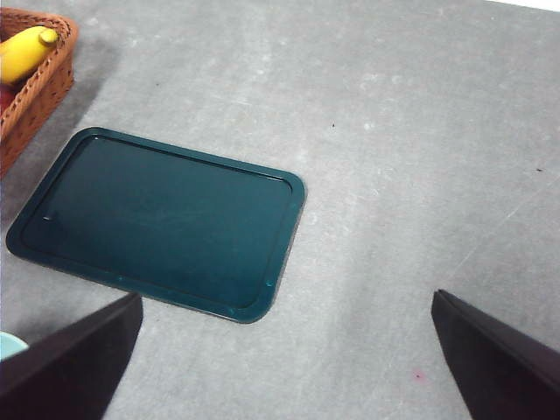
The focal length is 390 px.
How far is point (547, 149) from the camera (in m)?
0.444
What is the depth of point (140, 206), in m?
0.406
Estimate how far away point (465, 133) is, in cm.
45.6
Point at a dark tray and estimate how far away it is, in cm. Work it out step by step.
Position in the image: (162, 220)
Edges: (39, 185), (288, 254)
Size in pixels = √((288 − 39)² + (254 − 185)²) = 258 px
Real size ≈ 27.3 cm
Depth = focal length × real size / size in pixels = 390 × 27.3 / 258 = 41.3 cm
